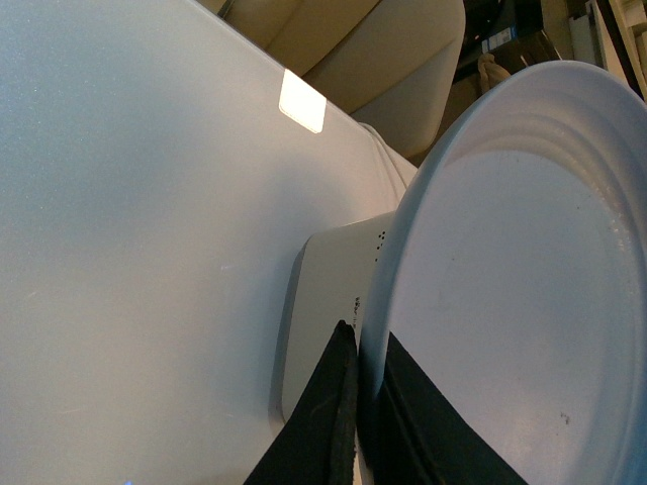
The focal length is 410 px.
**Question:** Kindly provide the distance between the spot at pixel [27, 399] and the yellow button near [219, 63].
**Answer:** I can't find the yellow button in this picture.

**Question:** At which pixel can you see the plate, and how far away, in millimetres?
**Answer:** [526, 293], 148 millimeters

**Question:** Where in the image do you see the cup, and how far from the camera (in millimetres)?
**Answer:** No cup in view, so I can't say.

